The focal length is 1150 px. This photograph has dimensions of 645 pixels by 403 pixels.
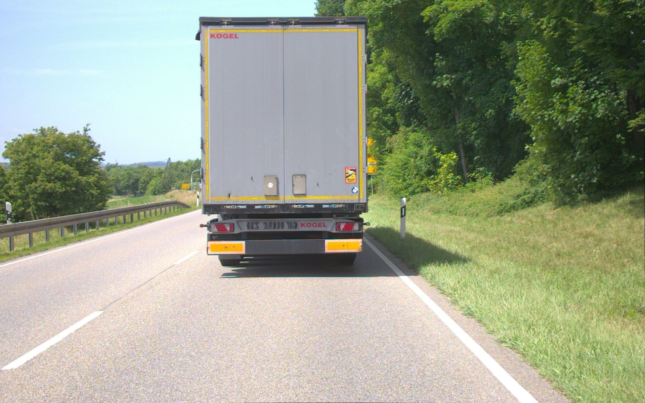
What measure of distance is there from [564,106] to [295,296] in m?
21.4

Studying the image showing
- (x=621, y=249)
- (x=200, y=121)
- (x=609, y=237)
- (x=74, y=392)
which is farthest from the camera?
(x=609, y=237)

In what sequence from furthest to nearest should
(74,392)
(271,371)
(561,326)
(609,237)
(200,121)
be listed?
(609,237) > (200,121) > (561,326) > (271,371) > (74,392)

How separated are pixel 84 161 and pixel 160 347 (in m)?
36.1

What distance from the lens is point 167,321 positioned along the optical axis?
12.4m

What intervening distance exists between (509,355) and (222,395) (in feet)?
9.82

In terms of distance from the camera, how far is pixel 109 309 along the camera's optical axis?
44.8 feet

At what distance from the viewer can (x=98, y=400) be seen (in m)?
8.00

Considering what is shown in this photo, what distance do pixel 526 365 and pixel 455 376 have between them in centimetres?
79

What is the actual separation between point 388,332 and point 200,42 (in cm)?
695

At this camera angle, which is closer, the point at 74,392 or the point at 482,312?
the point at 74,392

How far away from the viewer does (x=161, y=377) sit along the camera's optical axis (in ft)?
29.7

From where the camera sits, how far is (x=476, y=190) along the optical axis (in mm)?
47364

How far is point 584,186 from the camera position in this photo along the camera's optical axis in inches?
1420

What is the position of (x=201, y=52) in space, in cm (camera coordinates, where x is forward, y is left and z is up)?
(1697, 175, 212)

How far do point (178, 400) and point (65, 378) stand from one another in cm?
127

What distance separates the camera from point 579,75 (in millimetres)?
34759

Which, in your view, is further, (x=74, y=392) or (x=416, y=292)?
(x=416, y=292)

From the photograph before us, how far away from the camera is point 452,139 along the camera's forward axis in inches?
2286

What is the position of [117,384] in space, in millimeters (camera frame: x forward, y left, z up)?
(8595, 1516, -1384)

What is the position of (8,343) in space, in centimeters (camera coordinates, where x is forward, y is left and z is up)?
(1105, 300, -139)

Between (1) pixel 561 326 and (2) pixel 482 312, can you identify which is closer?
(1) pixel 561 326

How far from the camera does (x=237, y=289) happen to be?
16018 millimetres
